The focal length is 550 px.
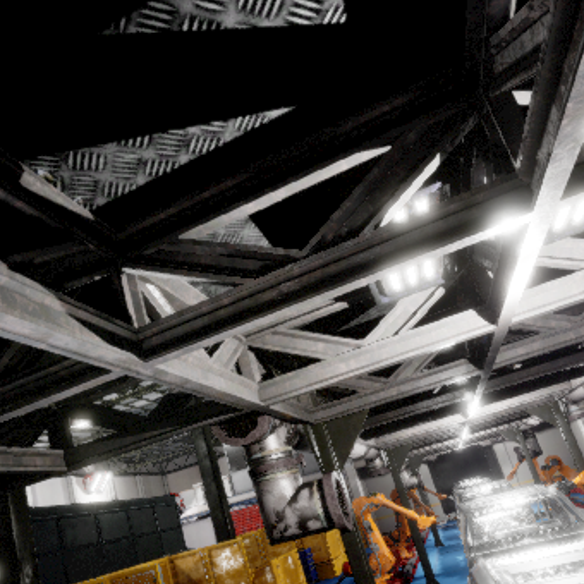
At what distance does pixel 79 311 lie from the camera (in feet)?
7.84

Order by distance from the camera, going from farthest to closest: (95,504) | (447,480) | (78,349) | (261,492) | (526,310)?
(447,480)
(95,504)
(261,492)
(526,310)
(78,349)

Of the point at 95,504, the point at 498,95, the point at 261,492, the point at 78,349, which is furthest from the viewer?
the point at 95,504

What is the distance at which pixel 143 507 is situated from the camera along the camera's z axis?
789 inches

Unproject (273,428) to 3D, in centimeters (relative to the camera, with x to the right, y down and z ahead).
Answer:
(-19, 139, 538)

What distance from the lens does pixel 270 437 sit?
5382mm

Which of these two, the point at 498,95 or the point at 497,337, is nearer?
the point at 498,95

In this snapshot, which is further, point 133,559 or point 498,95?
point 133,559

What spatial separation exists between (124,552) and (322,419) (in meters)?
15.1

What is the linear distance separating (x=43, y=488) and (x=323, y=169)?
3162 cm

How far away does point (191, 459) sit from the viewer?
137ft

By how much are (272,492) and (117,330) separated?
3.13 meters

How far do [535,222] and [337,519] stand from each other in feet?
11.2

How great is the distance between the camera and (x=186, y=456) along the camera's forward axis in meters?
42.1

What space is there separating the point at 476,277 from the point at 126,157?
290 centimetres

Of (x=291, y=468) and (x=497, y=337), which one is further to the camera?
(x=291, y=468)

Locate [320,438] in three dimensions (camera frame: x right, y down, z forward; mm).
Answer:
(323, 1742, 6320)

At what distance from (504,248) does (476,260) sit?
1065mm

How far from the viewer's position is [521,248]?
9.45 feet

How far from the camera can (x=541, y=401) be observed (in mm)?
13301

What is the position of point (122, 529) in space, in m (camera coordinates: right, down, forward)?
(-6.11, 8.62, 18.27)

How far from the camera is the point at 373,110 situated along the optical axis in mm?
2851

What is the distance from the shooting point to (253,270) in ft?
9.22
